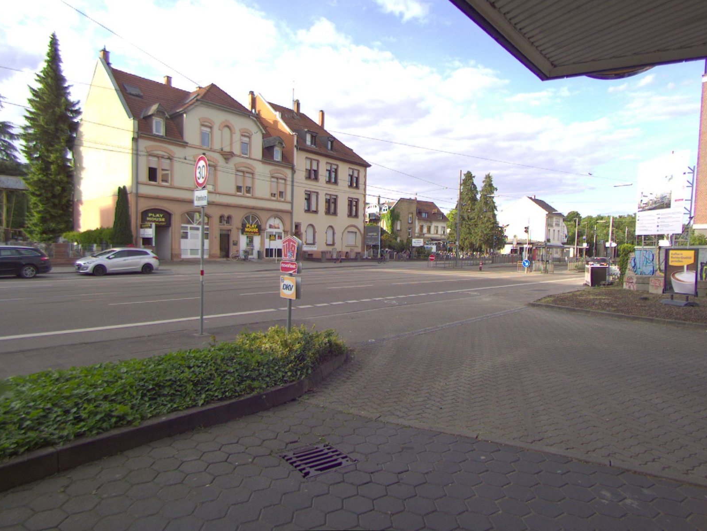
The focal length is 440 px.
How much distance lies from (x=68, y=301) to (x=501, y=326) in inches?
449

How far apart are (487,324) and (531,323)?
0.99 meters

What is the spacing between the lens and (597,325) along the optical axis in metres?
9.57

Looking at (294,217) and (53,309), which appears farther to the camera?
(294,217)

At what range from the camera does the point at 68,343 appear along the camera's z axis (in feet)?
23.3

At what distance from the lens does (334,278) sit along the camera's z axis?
2221cm

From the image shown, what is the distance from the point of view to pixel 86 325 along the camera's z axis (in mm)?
8986

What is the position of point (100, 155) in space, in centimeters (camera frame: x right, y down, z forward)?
(-2084, -871, 3546)

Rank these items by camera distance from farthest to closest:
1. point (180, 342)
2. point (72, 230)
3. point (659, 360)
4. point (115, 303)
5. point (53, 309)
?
point (72, 230) > point (115, 303) > point (53, 309) > point (180, 342) > point (659, 360)

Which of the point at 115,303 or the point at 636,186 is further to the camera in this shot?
the point at 636,186

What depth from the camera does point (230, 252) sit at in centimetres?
3922

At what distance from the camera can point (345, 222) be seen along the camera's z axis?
169 feet

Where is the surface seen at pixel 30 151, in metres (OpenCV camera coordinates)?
(-28.49, -9.61, 37.97)

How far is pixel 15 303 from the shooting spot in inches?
438

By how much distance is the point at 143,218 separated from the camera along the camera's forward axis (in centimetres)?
3335

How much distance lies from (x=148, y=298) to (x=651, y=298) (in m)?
15.0

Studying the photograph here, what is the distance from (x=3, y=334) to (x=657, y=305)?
14.7 meters

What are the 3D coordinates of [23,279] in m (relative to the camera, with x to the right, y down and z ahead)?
(-14.04, 0.58, 18.25)

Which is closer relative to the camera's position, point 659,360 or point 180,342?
point 659,360

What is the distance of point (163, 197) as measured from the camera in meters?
34.2

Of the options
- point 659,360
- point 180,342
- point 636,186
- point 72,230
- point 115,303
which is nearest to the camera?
point 659,360

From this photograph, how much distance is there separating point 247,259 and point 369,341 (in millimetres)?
31201

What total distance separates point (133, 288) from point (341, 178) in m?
37.2
